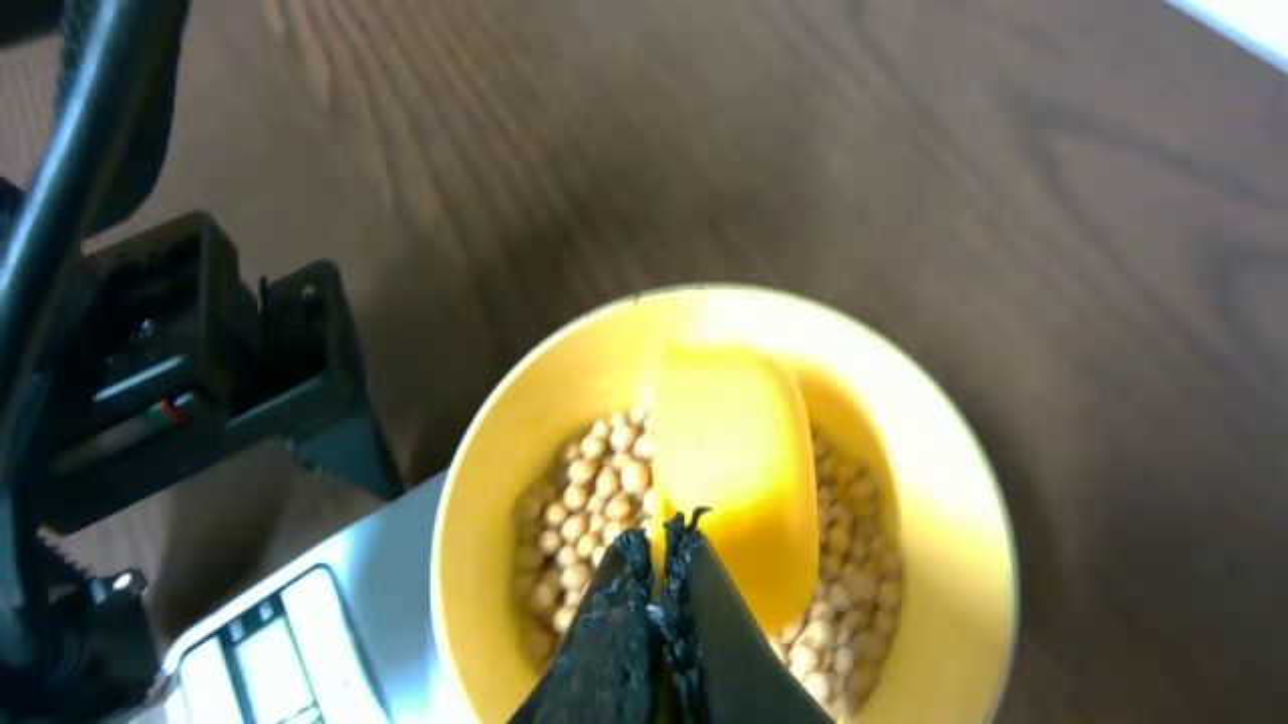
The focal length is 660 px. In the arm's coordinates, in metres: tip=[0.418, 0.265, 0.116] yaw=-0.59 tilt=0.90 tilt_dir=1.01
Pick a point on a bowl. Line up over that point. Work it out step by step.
Bowl: at (882, 411)
Where the gripper would land: (654, 646)
Error right in the image ≈ 0.054 m
Error up in the image ≈ 0.045 m
Image right, in the arm's axes = (cos(yaw), sin(yaw)) = (cos(-0.59), sin(-0.59)) = (0.831, -0.556)
Image up, in the arm's axes = (-sin(yaw), cos(yaw)) = (0.556, 0.831)
Move = error right · image right + error up · image up = 0.054 · (0.831, -0.556) + 0.045 · (0.556, 0.831) = (0.070, 0.007) m
Goal = tip + move = (0.418, 0.265) + (0.070, 0.007) = (0.488, 0.272) m
Distance to move = √(0.070² + 0.007²) = 0.070 m
Lined up to begin with (within 0.02 m)? 0.070 ≥ 0.02, so no
